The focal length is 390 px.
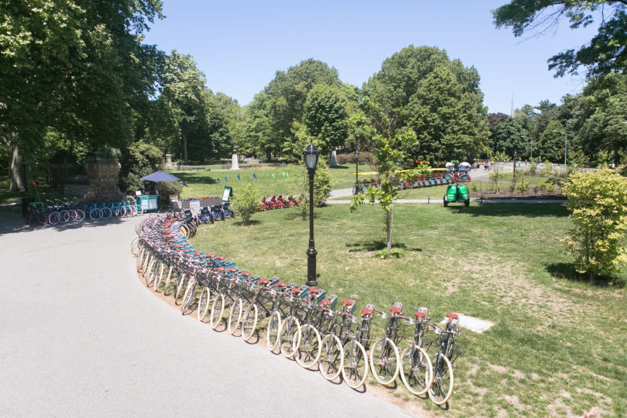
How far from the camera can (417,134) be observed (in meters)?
48.0

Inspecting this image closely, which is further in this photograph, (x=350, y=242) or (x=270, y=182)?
(x=270, y=182)

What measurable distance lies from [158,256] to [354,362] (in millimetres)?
6219

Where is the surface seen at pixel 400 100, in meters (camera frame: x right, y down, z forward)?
(12.47, -15.57, 55.91)

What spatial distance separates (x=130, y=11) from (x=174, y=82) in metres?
4.79

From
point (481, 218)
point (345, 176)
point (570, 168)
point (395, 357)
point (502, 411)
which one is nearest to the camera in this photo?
point (502, 411)

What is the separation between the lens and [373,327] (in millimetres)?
7383

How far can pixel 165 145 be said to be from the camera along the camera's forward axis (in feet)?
181

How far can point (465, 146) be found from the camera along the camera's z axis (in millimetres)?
47812

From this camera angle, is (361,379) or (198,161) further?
(198,161)

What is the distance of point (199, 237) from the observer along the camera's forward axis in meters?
16.2

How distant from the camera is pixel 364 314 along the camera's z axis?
584cm

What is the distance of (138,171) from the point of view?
25188mm

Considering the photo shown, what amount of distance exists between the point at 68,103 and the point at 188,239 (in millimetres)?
10190

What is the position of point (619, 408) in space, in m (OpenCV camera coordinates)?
(3.75, 2.45, 4.79)

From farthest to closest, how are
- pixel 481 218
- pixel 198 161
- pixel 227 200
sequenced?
pixel 198 161 → pixel 227 200 → pixel 481 218

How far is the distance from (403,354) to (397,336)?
32.0 inches

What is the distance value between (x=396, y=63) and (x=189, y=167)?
35.5 meters

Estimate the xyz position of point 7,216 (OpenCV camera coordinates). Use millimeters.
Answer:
(-15816, 380, 20234)

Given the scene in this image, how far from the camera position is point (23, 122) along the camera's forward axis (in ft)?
55.2

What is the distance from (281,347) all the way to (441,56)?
6125 cm

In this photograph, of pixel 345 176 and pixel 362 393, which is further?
pixel 345 176

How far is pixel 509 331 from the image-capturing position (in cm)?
700
